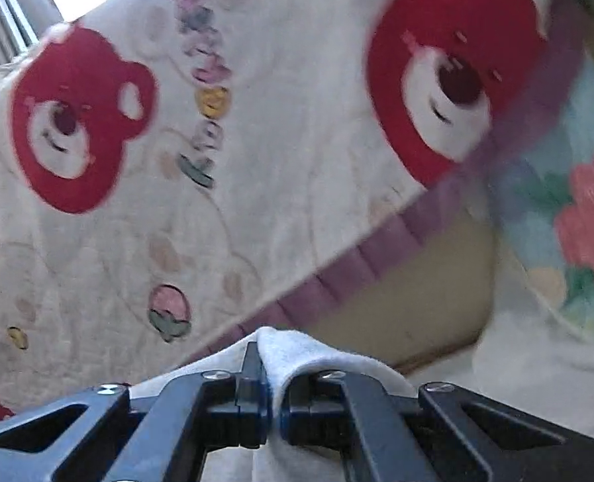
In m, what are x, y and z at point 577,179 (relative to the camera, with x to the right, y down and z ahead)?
(0.287, -0.061, 0.437)

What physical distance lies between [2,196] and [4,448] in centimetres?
63.4

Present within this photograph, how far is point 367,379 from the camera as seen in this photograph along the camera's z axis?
0.323 ft

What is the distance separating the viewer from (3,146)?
1.848 ft

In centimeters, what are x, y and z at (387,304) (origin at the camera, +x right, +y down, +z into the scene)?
(11.0, 7.7, 58.4)

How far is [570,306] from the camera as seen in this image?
1.562 feet

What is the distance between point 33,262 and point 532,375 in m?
0.641

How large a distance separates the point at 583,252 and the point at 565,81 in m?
0.178

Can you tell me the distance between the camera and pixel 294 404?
96 millimetres

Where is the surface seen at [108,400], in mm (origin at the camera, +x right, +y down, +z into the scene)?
(-33, 29, 80)

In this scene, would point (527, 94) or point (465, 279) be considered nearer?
point (527, 94)

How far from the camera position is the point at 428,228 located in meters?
0.501

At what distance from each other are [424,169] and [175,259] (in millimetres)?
310

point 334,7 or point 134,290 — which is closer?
point 334,7

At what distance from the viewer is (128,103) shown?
0.523 metres

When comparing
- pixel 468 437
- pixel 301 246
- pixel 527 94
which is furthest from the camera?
pixel 301 246

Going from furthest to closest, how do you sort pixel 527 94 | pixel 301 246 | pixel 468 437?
pixel 301 246, pixel 527 94, pixel 468 437

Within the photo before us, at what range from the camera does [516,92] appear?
42.0cm

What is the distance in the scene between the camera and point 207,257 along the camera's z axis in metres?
0.574

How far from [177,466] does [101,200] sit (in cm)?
55.2

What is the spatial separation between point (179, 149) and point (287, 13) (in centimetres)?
19.1

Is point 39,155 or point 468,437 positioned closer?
point 468,437

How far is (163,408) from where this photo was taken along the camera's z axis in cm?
8.0
